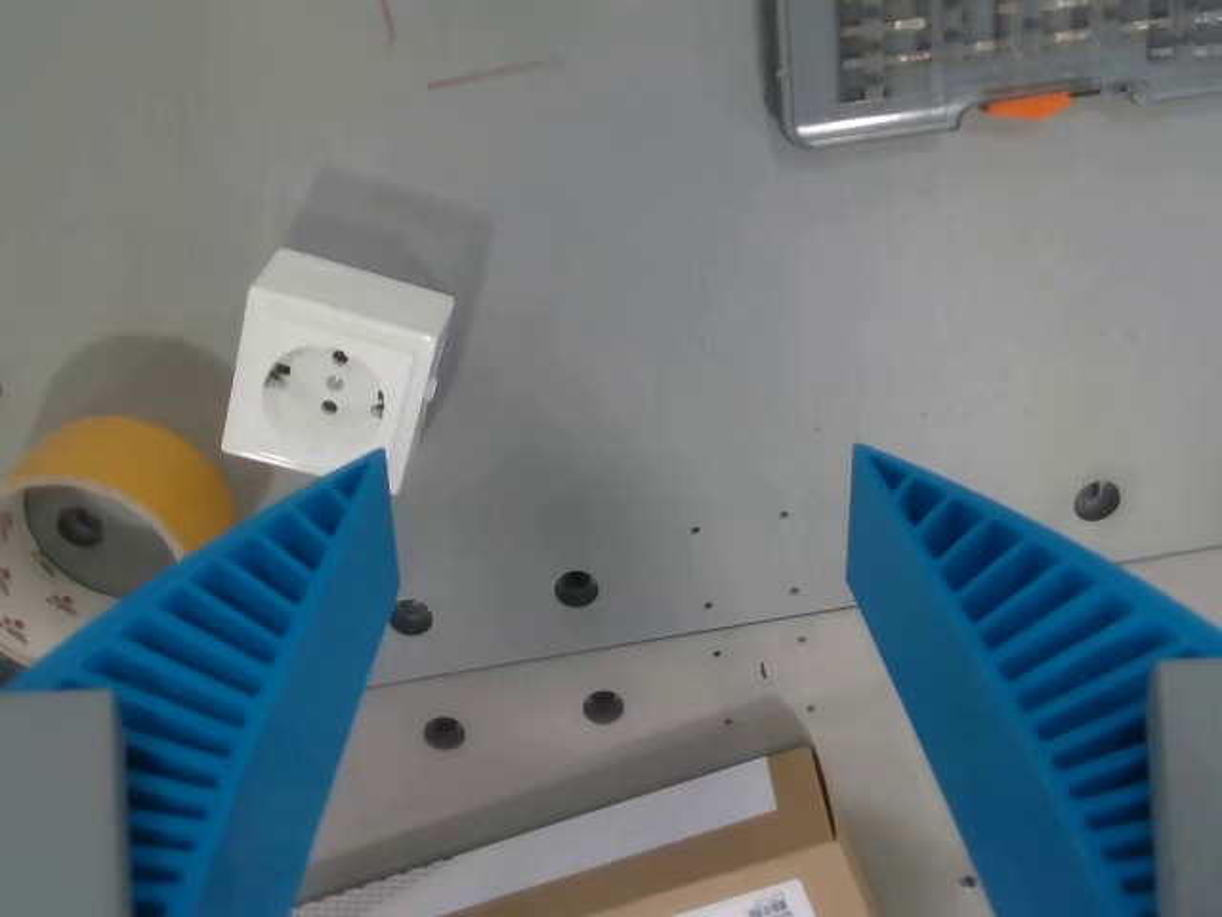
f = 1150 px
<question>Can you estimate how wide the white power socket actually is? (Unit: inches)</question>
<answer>2.5 inches</answer>
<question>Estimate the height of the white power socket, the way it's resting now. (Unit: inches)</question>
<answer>2.0 inches</answer>
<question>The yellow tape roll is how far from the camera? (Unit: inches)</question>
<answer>16.2 inches</answer>
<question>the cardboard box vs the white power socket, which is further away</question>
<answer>the cardboard box</answer>
